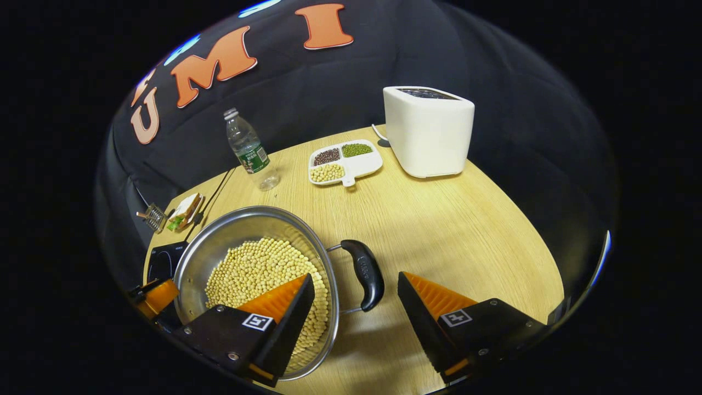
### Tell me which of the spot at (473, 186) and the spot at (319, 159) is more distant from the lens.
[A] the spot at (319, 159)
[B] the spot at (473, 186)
A

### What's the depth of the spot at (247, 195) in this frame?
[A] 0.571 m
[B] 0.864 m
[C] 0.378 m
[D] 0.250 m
C

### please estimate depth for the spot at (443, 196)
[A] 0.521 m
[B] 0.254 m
B

